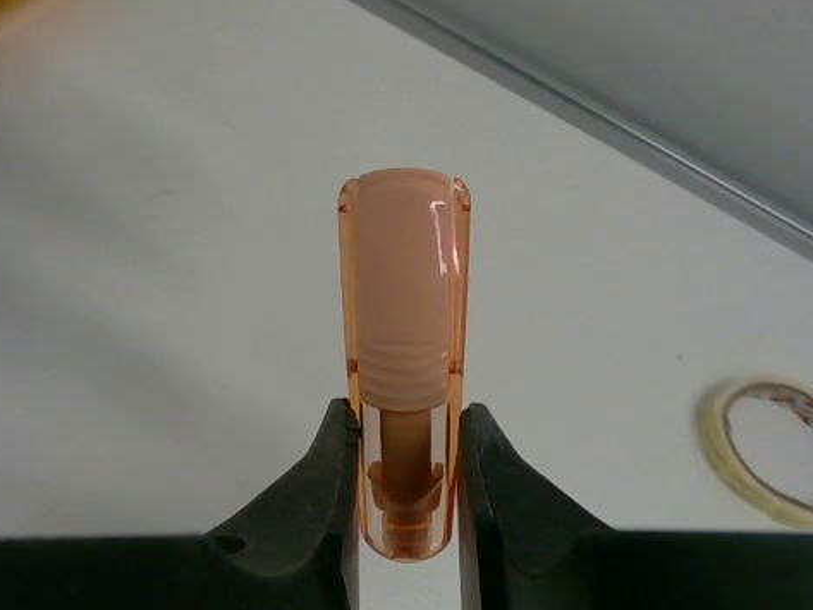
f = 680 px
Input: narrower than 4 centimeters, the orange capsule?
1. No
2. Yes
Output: 2. Yes
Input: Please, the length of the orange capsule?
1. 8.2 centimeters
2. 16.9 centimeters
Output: 1. 8.2 centimeters
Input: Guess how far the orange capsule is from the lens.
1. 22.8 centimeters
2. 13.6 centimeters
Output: 2. 13.6 centimeters
